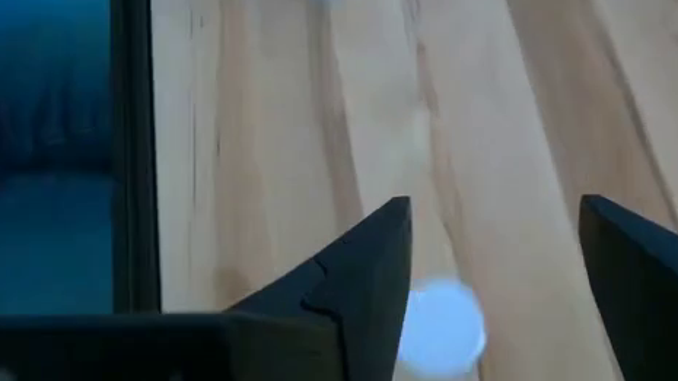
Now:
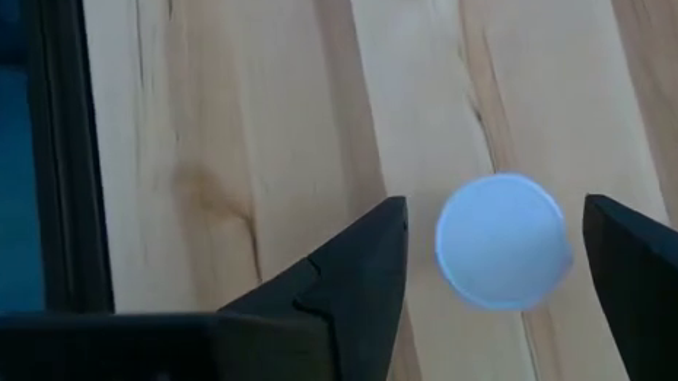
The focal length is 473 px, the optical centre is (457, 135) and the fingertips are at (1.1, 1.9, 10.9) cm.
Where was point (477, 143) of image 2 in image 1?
[445, 246]
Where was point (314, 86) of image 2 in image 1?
[322, 207]
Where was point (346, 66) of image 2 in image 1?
[346, 190]
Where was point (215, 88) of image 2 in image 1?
[248, 212]
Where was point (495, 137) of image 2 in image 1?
[458, 242]
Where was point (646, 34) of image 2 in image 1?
[573, 160]
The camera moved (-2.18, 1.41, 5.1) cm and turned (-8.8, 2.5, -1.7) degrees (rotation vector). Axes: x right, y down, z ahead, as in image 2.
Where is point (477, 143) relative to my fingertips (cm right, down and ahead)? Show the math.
Same point in image 1: (445, 246)
Lens distortion: small
Without the rotation = (445, 246) rotated by (8.8, -2.5, 1.7) degrees = (423, 171)
Parallax in x = 423 - 477 = -54 px
Pixels from centre = 423 - 457 = -34 px
Depth = (focal length × move right - pixels from centre × move ahead) / parallax = (473 × (-2.18) - (-34) × 5.1) / (-54) = (-1031.14 - (-173.4)) / (-54) = -857.74 / (-54) = 15.9 cm
Right of the camera = (x - centre x) × depth / focal length = (477 - 457) × 15.9 / 473 = 0.7 cm
Down from the camera = (y - centre y) × depth / focal length = (143 - 135) × 15.9 / 473 = 0.3 cm
Offset = (right, down, depth) - fingertips = (0.7, 0.3, 15.9) - (1.1, 1.9, 10.9) = (-0.4, -1.6, 5.0) cm
If I closed now, would that point be between the fingertips? no
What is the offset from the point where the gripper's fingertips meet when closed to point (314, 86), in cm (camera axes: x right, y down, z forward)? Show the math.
Same point in image 1: (322, 207)
Lens distortion: small
Without the rotation = (322, 207) rotated by (8.8, -2.5, 1.7) degrees = (300, 130)
Parallax in y = 130 - 86 = 44 px
Pixels from centre = 130 - 135 = -5 px
Depth = (focal length × move down - pixels from centre × move ahead) / parallax = (473 × 1.41 - (-5) × 5.1) / 44 = (666.93 - (-25.5)) / 44 = 692.43 / 44 = 15.7 cm
Right of the camera = (x - centre x) × depth / focal length = (314 - 457) × 15.7 / 473 = -4.7 cm
Down from the camera = (y - centre y) × depth / focal length = (86 - 135) × 15.7 / 473 = -1.6 cm
Offset = (right, down, depth) - fingertips = (-4.7, -1.6, 15.7) - (1.1, 1.9, 10.9) = (-5.8, -3.5, 4.8) cm
If I closed now, would that point be between the fingertips? no
